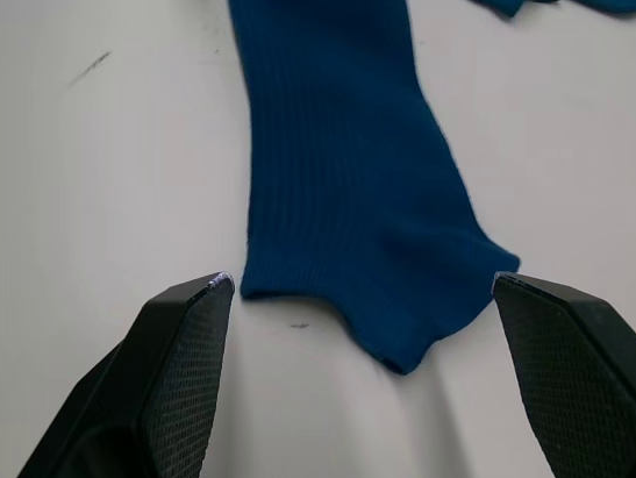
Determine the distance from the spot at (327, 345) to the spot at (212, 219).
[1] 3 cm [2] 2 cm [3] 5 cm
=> [3] 5 cm
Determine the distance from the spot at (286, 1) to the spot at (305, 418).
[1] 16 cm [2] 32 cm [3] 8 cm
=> [1] 16 cm
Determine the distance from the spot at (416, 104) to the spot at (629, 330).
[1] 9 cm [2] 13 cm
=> [2] 13 cm
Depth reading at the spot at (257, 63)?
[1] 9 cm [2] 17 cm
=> [2] 17 cm
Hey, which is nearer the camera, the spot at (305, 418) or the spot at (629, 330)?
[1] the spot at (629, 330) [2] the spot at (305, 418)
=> [1] the spot at (629, 330)
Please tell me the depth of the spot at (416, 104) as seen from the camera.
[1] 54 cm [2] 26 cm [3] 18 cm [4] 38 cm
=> [3] 18 cm
